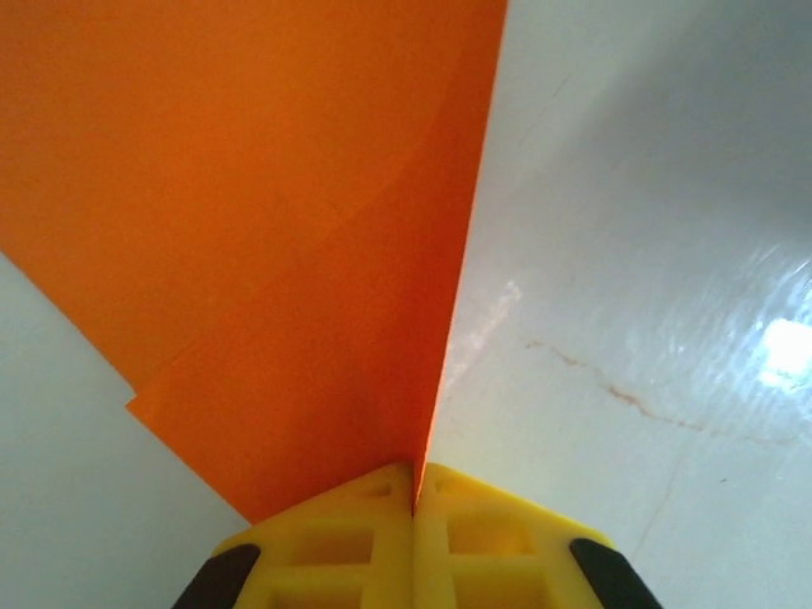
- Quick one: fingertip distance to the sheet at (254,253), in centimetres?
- Roughly 5.2 cm.
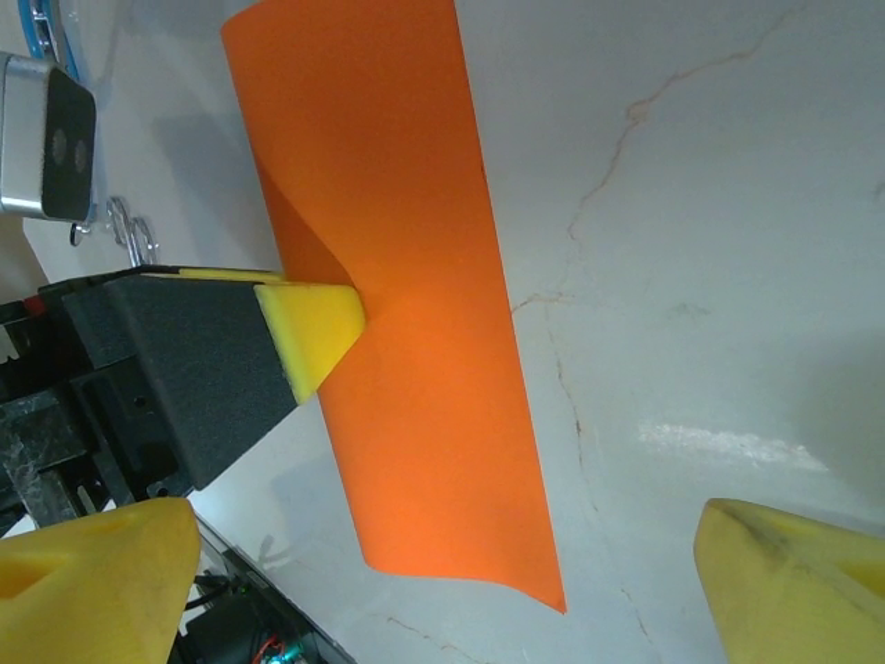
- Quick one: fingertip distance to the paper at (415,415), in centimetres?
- Roughly 10.5 cm.
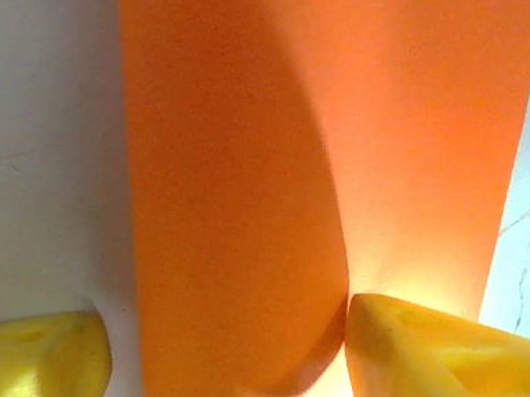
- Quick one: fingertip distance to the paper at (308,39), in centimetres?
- Roughly 5.1 cm.
